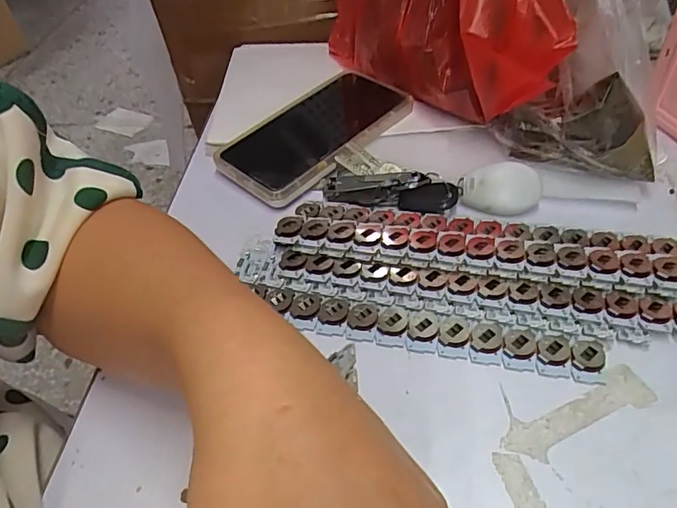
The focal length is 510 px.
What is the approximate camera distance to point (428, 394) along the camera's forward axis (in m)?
0.273

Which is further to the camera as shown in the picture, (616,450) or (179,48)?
(179,48)

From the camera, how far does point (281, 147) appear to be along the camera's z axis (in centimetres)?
67.8

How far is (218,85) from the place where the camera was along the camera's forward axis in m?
0.633

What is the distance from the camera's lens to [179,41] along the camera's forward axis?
0.606m

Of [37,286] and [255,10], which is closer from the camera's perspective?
[37,286]

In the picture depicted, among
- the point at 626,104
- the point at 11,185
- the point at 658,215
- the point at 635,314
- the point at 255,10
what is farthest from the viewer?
the point at 255,10

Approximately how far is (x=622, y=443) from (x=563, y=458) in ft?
0.103

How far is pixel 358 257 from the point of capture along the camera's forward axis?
32.5 cm

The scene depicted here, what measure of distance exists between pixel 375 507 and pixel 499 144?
0.319m

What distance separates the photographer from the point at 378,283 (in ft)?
1.034

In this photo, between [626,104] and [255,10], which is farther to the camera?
[255,10]

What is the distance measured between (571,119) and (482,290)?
135 millimetres

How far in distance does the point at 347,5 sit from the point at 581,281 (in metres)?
0.365

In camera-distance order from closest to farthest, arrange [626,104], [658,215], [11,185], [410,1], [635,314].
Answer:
[11,185]
[635,314]
[626,104]
[658,215]
[410,1]

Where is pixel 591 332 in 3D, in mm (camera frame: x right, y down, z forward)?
(143, 45, 287)

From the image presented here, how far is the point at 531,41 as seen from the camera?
34.0 centimetres

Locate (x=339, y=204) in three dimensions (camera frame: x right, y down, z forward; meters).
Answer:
(0.001, -0.037, 0.374)

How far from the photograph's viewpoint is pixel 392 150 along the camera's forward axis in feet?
1.378

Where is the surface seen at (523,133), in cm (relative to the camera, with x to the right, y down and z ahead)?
(13.5, -8.8, 36.9)

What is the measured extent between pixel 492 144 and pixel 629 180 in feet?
0.325

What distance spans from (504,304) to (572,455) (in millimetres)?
88

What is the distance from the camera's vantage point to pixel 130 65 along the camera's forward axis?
223.8cm
